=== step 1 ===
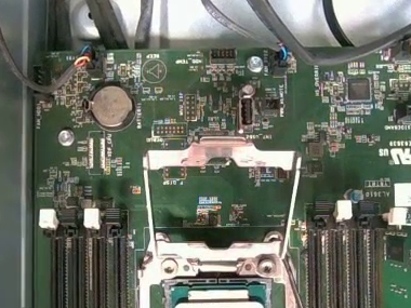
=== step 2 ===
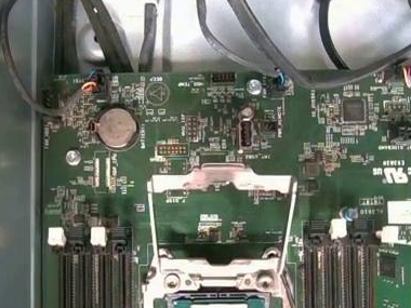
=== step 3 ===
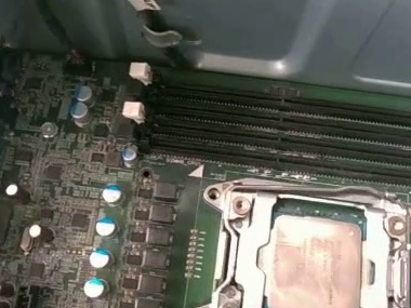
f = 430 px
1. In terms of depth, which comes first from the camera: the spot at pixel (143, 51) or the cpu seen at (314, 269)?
Of the spot at pixel (143, 51) and the cpu seen at (314, 269), the camera is closer to the cpu seen at (314, 269).
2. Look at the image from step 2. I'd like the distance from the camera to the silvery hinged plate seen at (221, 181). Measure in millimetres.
The distance between the lens and the silvery hinged plate seen at (221, 181) is 214 millimeters.
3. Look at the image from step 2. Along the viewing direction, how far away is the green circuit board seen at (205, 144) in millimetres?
Measured from the camera, the green circuit board seen at (205, 144) is 224 millimeters away.
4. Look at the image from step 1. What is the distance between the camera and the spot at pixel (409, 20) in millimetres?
The distance between the lens and the spot at pixel (409, 20) is 237 millimeters.
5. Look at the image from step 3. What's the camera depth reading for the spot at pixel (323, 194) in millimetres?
The scene depth at the spot at pixel (323, 194) is 197 millimeters.
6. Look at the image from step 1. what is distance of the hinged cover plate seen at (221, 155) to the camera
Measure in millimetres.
The depth of the hinged cover plate seen at (221, 155) is 164 millimeters.
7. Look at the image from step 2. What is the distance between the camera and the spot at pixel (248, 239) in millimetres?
From where the picture was taken, the spot at pixel (248, 239) is about 217 millimeters away.
